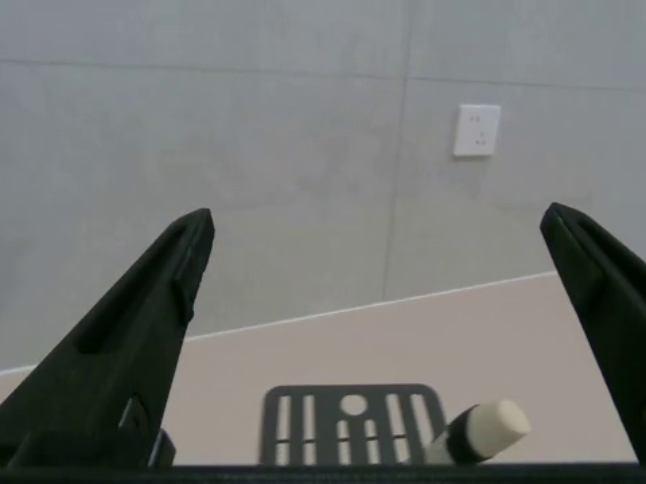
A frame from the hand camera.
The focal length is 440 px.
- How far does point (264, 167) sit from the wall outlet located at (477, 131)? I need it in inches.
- Straight line: 14.8 in.
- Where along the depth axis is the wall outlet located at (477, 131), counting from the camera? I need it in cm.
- I'd say 74.7 cm.
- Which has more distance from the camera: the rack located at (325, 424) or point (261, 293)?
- Point (261, 293) is further away.
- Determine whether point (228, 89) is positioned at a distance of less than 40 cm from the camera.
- No.
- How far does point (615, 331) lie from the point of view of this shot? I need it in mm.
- Roughly 88 mm.
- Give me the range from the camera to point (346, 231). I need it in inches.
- 28.6 in or so.
